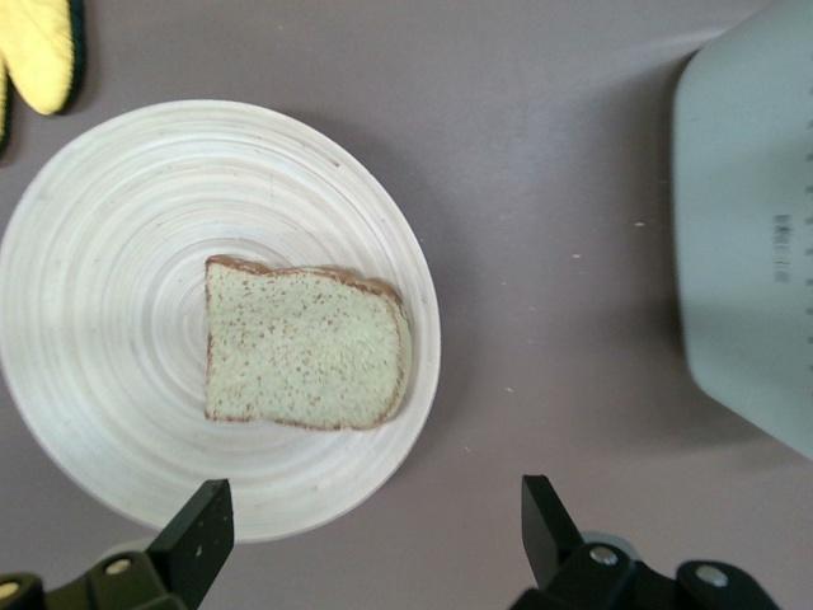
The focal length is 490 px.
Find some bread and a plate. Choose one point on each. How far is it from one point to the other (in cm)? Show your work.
Bread: pixel (311, 343), depth ≈ 33.2 cm
Plate: pixel (173, 184), depth ≈ 32.9 cm
Difference across the image ≈ 14.2 cm
Depth difference = 33.2 - 32.9 = 0.3 cm
Total distance = sqrt(difference across the image^2 + depth difference^2) = sqrt(14.2^2 + 0.3^2) = 14.2 cm
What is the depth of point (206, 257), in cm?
34.9
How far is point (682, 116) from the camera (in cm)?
30.0
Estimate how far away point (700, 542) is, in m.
0.384
